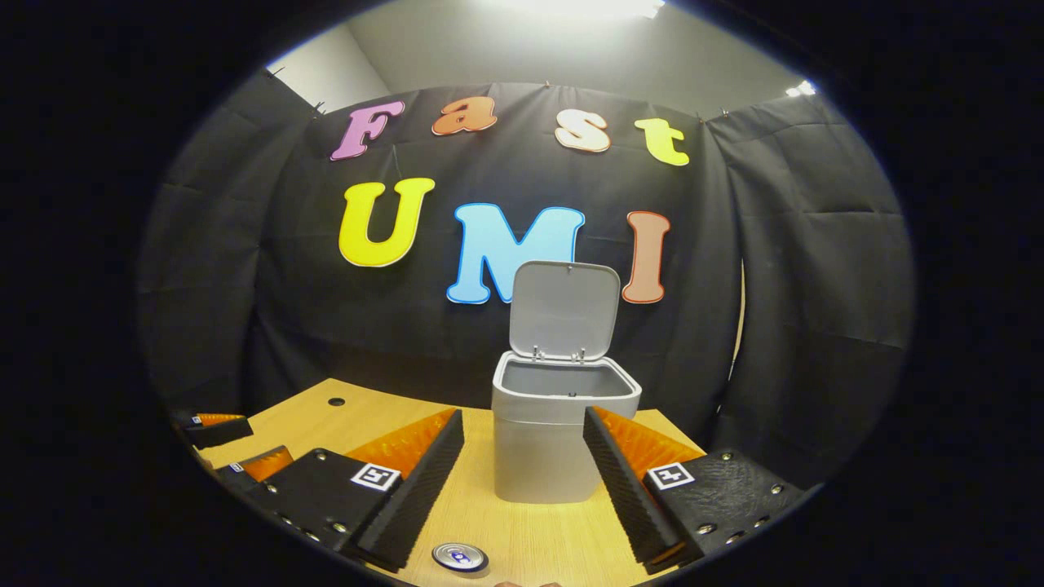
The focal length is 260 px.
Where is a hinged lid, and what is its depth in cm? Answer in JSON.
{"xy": [567, 292], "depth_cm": 42.9}
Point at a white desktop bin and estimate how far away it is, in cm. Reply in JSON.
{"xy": [556, 377], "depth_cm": 45.6}
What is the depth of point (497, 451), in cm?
29.6
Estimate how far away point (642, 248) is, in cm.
64.5
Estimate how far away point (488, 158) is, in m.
0.61
